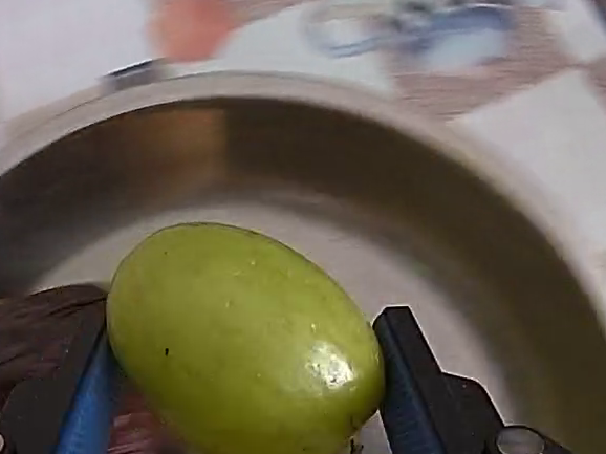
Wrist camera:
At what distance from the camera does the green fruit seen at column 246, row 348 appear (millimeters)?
97

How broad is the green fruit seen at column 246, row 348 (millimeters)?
50

